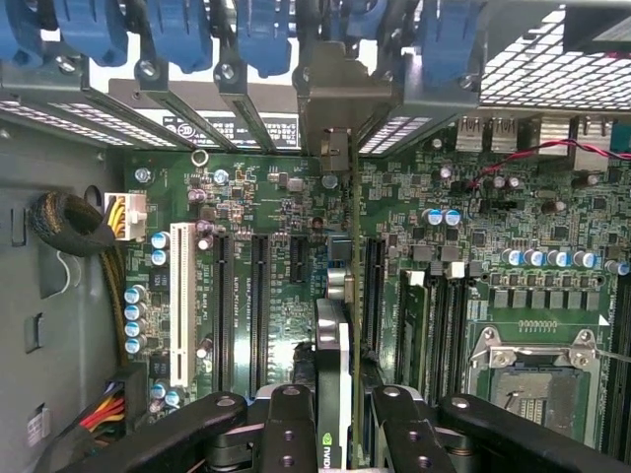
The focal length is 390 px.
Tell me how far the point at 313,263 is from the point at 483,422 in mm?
132

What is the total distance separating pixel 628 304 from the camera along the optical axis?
0.22 m

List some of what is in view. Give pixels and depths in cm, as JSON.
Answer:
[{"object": "open CPU socket", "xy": [536, 378], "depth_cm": 21.9}, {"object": "motherboard", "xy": [265, 196], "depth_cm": 20.9}]

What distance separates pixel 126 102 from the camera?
0.12m

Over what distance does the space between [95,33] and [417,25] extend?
0.241 feet

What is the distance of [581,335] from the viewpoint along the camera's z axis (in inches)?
8.61

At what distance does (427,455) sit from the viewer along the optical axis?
3.02 inches

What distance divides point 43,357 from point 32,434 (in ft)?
0.10

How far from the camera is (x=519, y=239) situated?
0.21m

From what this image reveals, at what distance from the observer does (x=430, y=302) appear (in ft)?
0.70

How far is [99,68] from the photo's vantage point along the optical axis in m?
0.10

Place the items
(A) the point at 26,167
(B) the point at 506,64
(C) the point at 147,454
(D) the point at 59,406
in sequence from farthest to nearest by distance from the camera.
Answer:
(D) the point at 59,406, (A) the point at 26,167, (B) the point at 506,64, (C) the point at 147,454

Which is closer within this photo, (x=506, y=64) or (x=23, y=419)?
(x=506, y=64)

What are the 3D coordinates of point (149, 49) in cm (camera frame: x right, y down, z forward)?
(-4.1, -4.7, 9.5)

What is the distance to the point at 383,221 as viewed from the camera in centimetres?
21.2

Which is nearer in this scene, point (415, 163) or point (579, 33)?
point (579, 33)

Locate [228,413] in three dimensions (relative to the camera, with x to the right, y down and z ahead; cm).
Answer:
(-2.1, 4.1, 9.2)

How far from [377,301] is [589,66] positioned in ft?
0.45
